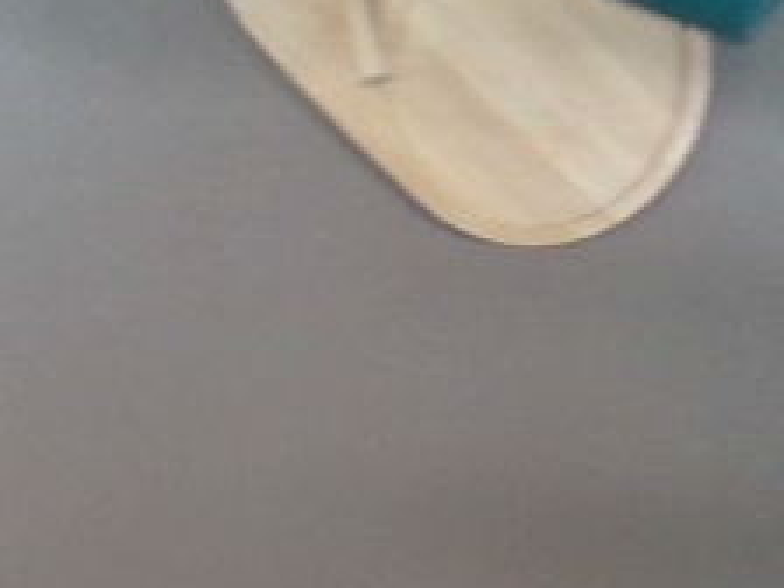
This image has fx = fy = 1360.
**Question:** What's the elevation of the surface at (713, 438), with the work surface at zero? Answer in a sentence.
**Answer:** Its height is 0.0 cm.

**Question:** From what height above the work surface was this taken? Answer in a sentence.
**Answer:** The camera is at 56.9 cm.

